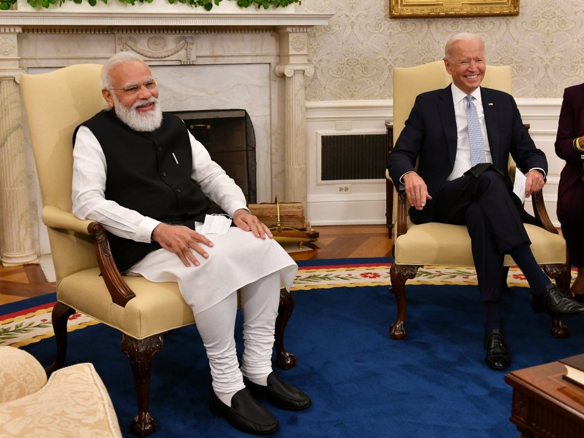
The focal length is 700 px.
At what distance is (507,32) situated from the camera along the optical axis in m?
5.17

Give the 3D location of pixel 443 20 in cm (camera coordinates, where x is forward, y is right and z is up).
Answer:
(518, 111, 146)

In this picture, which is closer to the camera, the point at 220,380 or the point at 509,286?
the point at 220,380

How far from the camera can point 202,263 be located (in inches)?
91.8

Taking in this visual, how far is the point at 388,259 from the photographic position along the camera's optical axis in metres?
4.33

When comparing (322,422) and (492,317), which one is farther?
(492,317)

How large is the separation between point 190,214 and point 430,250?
1.04m

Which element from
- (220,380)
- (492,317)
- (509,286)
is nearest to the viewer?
(220,380)

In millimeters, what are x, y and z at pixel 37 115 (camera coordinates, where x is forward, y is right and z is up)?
(2614, -949, 386)

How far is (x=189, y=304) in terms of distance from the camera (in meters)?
2.31

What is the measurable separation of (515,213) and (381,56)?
2.64 m

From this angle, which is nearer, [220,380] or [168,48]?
[220,380]

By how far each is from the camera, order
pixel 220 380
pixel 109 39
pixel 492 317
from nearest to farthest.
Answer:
pixel 220 380 → pixel 492 317 → pixel 109 39

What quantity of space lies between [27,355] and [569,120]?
2929mm

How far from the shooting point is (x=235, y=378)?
7.75 feet

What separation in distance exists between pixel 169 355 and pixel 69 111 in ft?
3.52

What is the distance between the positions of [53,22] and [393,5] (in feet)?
7.74

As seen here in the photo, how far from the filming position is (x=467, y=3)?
200 inches

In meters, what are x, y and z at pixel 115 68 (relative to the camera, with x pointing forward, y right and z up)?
(2.59, -0.65, 0.55)

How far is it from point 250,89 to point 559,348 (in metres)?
2.94

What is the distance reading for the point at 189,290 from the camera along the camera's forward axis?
2309 millimetres

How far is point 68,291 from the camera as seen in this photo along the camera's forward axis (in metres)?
2.56

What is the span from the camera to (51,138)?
263 centimetres
